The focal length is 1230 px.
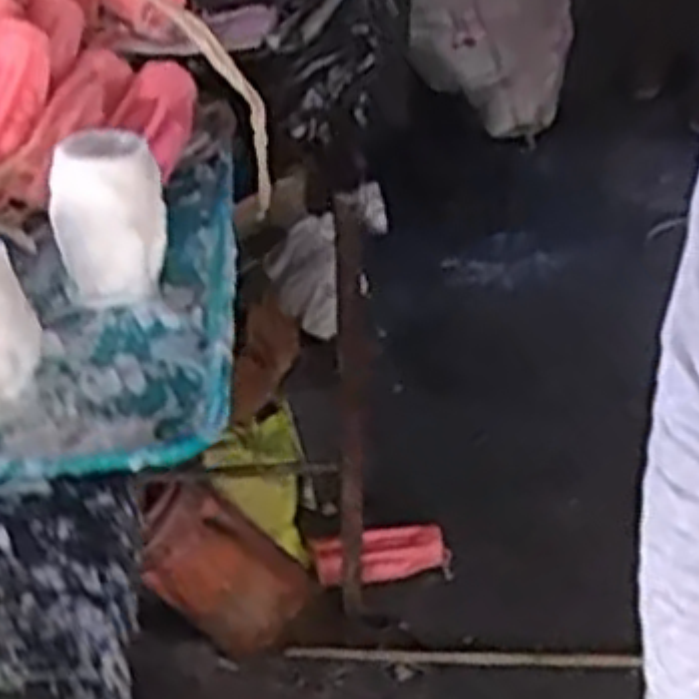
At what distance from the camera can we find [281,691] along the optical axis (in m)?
1.35

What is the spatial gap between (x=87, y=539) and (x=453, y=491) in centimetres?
99.2

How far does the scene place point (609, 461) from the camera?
1.60m

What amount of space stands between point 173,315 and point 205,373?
0.207ft

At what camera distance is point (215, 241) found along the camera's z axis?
85.5 centimetres

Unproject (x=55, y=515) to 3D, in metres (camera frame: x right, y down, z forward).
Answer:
(-0.159, 0.090, 0.653)

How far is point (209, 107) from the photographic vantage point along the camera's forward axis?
0.96m

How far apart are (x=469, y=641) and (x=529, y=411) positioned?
0.38 metres

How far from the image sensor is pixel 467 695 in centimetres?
136.9

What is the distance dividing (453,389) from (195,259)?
0.94 meters

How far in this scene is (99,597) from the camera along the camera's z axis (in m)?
0.62

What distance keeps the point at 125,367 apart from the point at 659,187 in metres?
1.49

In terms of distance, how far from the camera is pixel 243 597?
1338 millimetres

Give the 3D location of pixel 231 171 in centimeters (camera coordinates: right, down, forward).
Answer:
(-8.9, -13.3, 91.7)

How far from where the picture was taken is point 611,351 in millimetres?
1756

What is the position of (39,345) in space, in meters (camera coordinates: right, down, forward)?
(-0.185, -0.002, 0.721)

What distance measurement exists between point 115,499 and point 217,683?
730 millimetres

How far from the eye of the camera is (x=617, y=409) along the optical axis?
5.445ft
